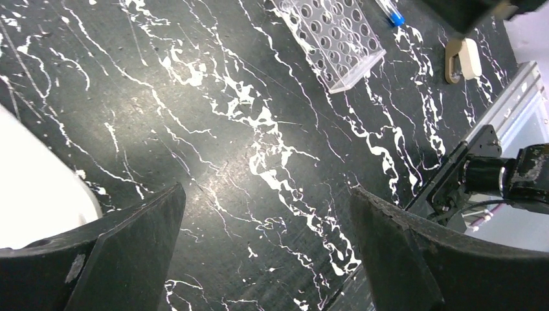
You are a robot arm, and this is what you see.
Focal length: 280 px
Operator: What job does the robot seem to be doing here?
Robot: Possibly working with a tube rack
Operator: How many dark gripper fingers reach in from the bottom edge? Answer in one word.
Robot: Two
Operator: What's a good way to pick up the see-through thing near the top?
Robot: Grip it gently by its outer sides and keep it level.
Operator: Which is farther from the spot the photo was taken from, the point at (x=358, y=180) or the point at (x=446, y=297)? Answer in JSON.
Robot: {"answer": "point at (x=358, y=180)"}
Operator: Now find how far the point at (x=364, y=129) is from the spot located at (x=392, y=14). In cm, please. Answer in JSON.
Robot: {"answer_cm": 16.2}
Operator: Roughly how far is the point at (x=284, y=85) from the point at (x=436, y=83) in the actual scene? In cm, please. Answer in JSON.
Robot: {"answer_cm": 26.9}
